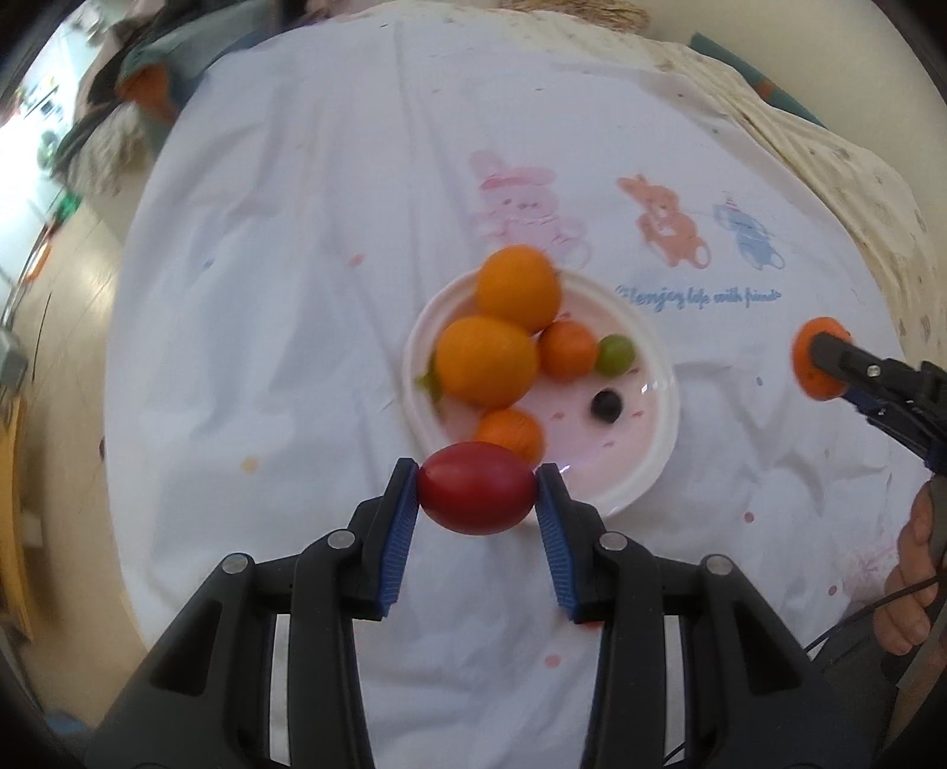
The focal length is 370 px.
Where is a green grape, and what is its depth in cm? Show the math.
Pixel: (614, 354)
Edges: (613, 377), (620, 334)
Span in pixels = √((620 − 613)² + (377 − 334)²) = 44 px
True span ≈ 3.3 cm
Distance from the camera = focal length × true span ÷ span in pixels = 370 × 3.3 ÷ 44 = 27.8 cm
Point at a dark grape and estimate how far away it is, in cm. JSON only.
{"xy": [605, 406], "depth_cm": 24.6}
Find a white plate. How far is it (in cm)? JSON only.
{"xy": [662, 367], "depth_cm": 25.6}
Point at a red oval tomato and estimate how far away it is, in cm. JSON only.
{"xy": [477, 496], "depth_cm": 10.7}
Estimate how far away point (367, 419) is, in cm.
21.7
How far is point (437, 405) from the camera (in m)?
0.230
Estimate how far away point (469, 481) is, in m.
0.108
